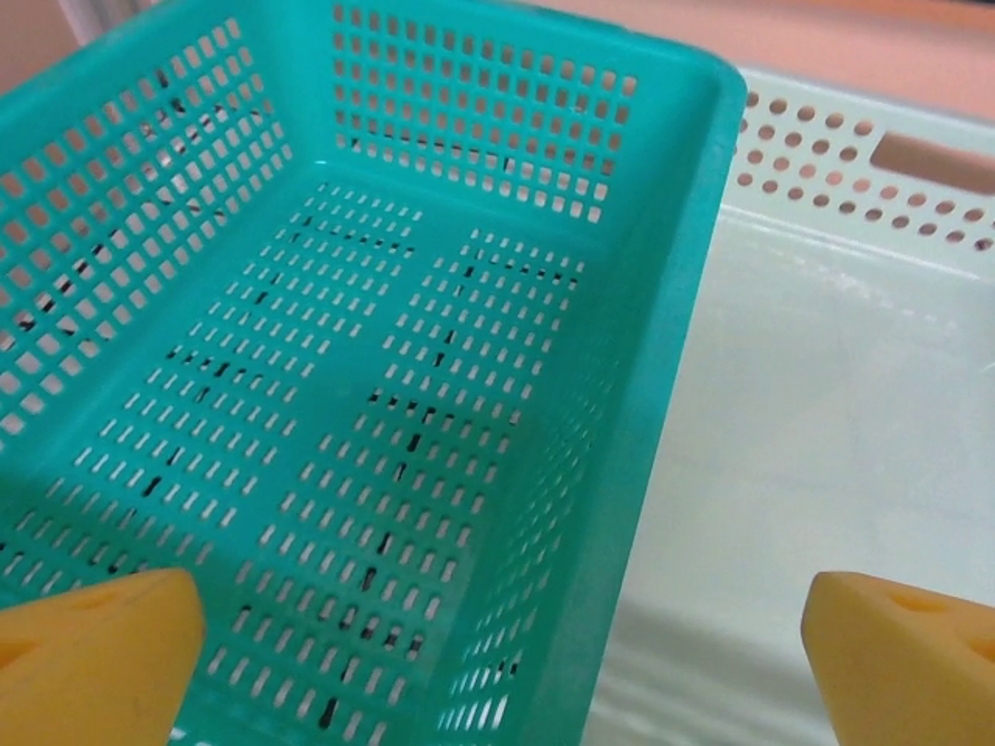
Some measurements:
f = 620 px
Does the end effector need a leftward or rightward shift to align with the teal basket seen at column 311, row 342?
Answer: left
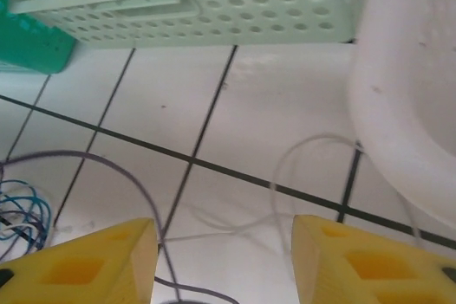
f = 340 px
Does the end effector need a leftward or rightward shift to align with the pale green basket seen at column 200, row 9?
Answer: left
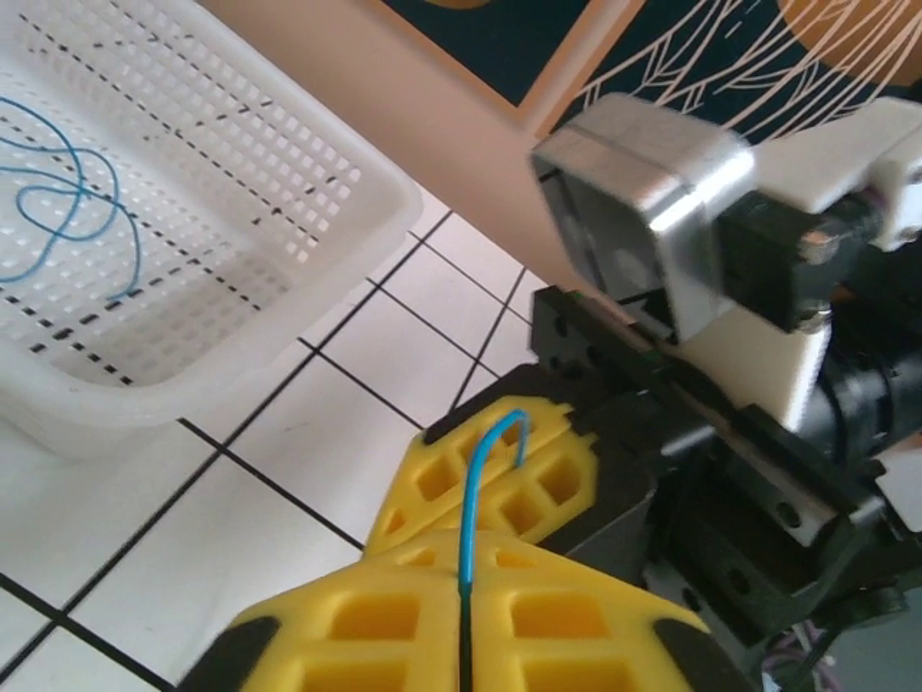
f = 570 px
Does the end effector need a leftward or rightward shift to align with the white basket seen at column 288, row 231?
Answer: left
